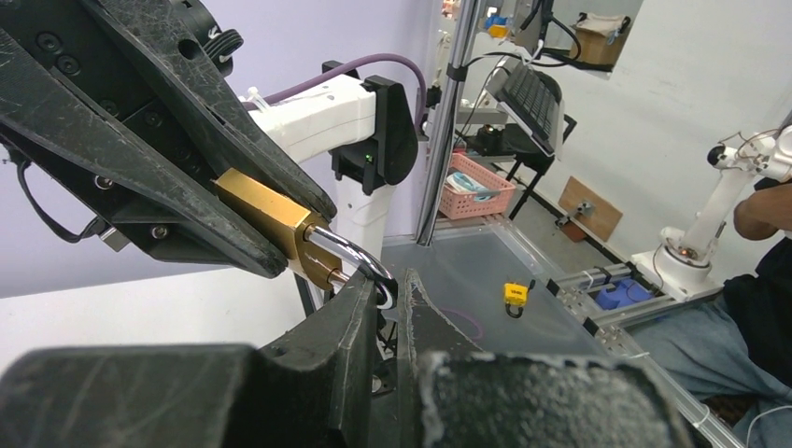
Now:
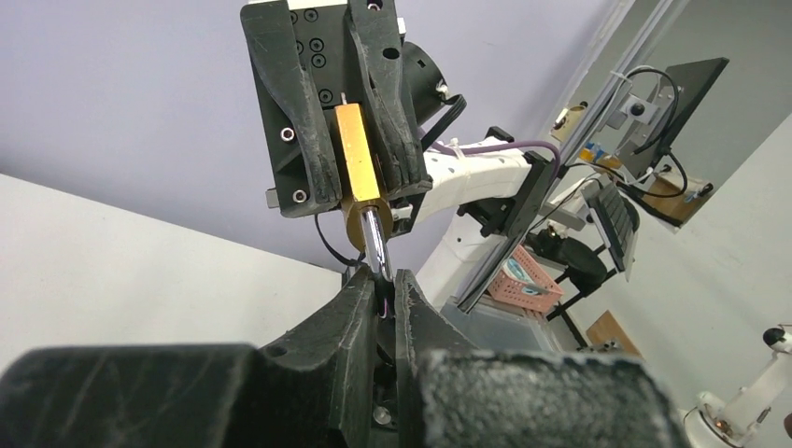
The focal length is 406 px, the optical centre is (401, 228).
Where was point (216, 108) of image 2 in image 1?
hidden
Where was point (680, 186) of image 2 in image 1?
[599, 30]
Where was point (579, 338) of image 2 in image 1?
[554, 211]
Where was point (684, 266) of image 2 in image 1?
[625, 108]
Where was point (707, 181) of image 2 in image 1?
[623, 15]
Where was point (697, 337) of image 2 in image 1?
[655, 170]
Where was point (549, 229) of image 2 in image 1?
[485, 125]
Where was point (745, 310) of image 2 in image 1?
[689, 129]
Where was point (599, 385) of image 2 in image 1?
on the gripper
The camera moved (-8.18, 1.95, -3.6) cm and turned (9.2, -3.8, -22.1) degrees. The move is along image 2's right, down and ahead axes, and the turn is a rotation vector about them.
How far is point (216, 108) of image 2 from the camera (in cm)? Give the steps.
Same point in image 1: hidden, so can't triangulate
Estimated depth ≈ 72.1 cm
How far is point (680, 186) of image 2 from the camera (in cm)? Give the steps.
Same point in image 1: (599, 30)
Lens distortion: small
Corrected for the turn = (599, 30) rotated by (-9.2, 3.8, 22.1) degrees = (671, 189)
Shift in x = 671 - 680 = -9 px, too small to triangulate
Estimated depth ≈ 255.2 cm
